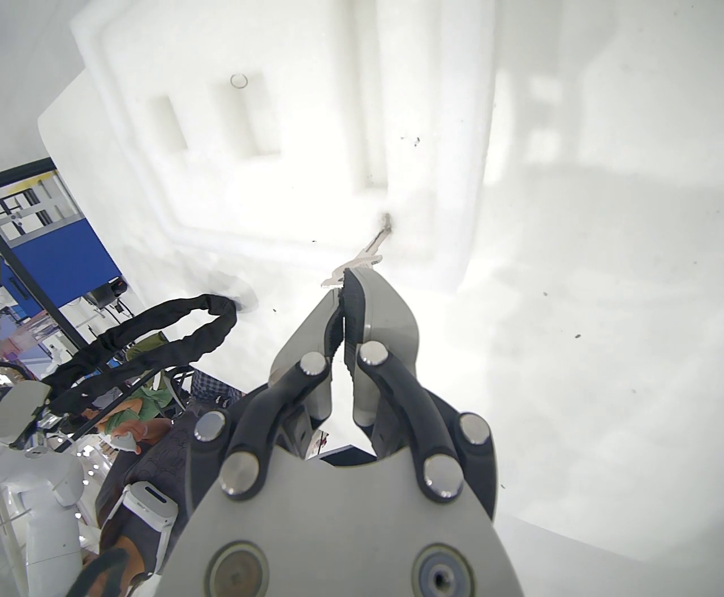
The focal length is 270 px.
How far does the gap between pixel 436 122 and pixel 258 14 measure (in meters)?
0.107

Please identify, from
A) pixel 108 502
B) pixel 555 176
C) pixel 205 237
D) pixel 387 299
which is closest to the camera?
pixel 387 299

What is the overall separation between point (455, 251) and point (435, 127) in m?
0.059

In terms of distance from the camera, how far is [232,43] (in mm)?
144

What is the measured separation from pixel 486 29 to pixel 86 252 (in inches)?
82.71

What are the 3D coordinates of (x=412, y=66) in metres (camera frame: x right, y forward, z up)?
(0.027, 0.110, 0.094)

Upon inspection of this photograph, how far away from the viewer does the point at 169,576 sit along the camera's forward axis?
42 millimetres

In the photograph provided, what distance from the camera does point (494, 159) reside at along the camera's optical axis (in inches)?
5.65

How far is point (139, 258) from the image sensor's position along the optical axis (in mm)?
481

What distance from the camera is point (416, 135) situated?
12.4 cm

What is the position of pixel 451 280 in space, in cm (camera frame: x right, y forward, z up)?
(5.8, 15.1, 0.4)

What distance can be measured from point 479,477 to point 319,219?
0.534ft

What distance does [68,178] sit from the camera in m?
0.454

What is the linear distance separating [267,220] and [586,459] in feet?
1.153

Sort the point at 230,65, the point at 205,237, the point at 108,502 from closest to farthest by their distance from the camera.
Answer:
the point at 230,65 → the point at 205,237 → the point at 108,502

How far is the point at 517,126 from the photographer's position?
130 mm

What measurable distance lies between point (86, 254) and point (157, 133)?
6.098ft

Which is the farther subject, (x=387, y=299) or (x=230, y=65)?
(x=230, y=65)

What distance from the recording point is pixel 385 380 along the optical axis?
7.9 cm

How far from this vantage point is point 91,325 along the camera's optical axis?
361.5 cm

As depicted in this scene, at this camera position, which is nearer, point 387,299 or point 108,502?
point 387,299

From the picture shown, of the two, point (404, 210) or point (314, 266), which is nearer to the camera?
point (404, 210)

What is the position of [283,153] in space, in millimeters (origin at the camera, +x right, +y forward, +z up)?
(-42, 171, 86)
